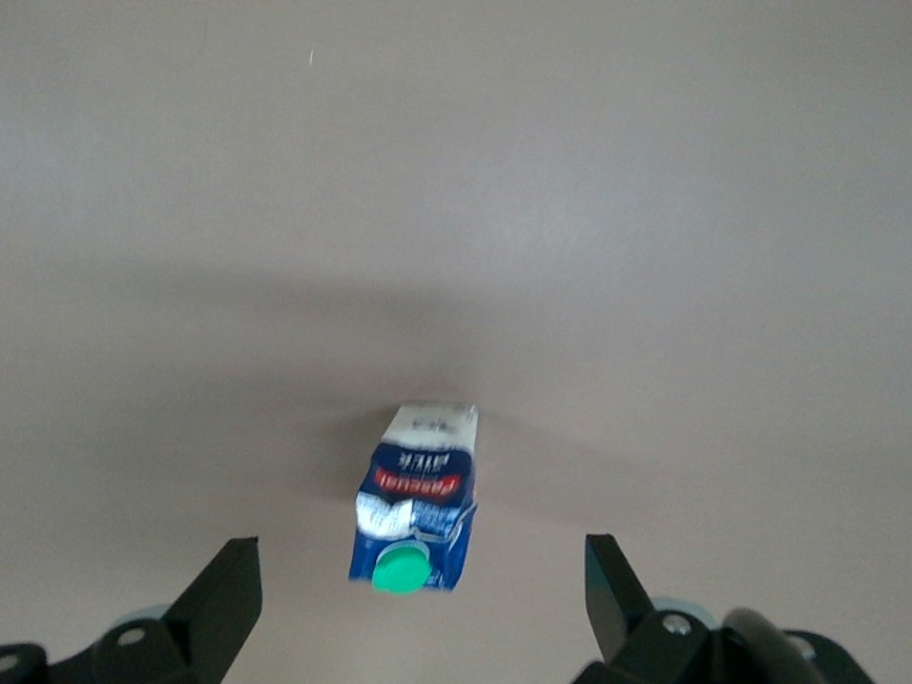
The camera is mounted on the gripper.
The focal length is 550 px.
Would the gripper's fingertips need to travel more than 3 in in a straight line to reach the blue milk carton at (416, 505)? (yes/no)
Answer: Yes.
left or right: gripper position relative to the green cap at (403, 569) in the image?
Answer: Right.
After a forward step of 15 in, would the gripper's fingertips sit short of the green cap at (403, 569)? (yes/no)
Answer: No.
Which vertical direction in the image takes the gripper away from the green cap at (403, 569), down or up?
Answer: Up.
